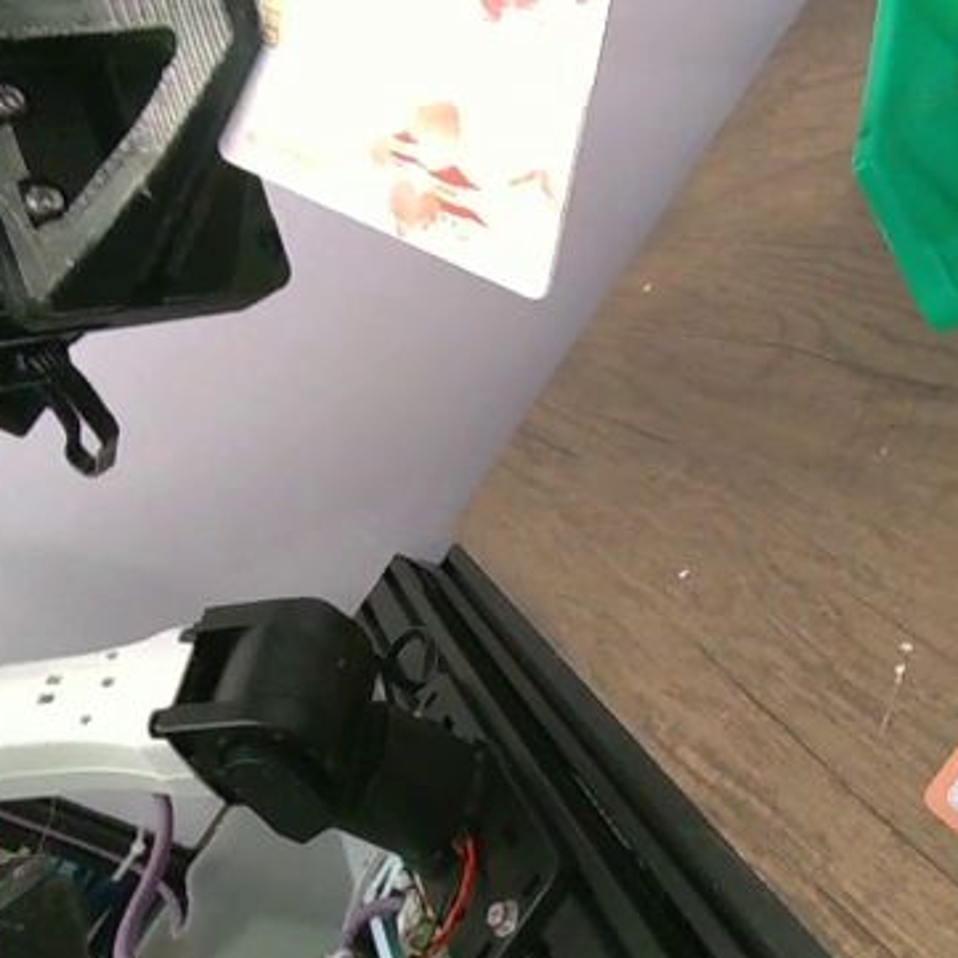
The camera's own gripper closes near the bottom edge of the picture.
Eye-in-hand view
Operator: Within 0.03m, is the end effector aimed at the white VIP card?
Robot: No.
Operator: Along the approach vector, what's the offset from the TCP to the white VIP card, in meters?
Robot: About 0.110m.
